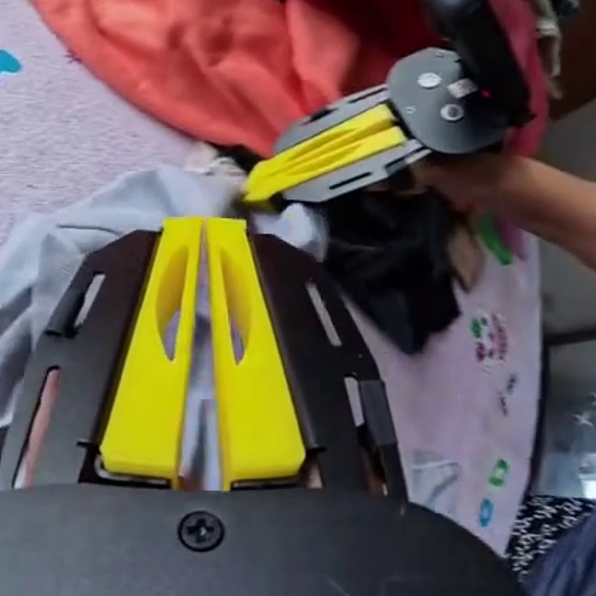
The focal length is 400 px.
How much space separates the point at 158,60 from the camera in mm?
318

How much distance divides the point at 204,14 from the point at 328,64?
0.131m

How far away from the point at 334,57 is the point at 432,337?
375mm

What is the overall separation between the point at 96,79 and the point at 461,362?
59.7cm

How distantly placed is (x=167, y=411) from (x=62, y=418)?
2.0cm

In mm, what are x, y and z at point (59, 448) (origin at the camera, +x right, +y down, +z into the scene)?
(-40, 28, 60)

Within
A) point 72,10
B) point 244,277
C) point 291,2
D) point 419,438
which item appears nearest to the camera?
point 244,277

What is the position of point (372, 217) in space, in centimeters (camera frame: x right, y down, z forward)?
(8.7, -8.9, 45.5)

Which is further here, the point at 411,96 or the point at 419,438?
the point at 419,438

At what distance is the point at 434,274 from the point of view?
54.1 cm

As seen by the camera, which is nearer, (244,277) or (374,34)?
(244,277)

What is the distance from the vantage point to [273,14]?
13.35 inches

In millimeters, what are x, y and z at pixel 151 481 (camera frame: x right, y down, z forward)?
(-24, 33, 64)

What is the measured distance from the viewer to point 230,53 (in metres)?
0.333

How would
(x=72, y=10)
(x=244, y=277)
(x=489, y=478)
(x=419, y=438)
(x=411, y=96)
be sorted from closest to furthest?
1. (x=244, y=277)
2. (x=411, y=96)
3. (x=72, y=10)
4. (x=419, y=438)
5. (x=489, y=478)

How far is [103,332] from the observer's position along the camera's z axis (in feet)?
0.257

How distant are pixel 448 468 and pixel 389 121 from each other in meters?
0.466

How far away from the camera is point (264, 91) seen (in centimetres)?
35.2

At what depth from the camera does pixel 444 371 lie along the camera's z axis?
21.72 inches

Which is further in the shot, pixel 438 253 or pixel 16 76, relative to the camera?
pixel 438 253

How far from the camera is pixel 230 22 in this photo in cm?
32.4

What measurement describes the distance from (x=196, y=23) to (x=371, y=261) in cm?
30.1

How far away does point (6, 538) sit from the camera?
4.2 cm
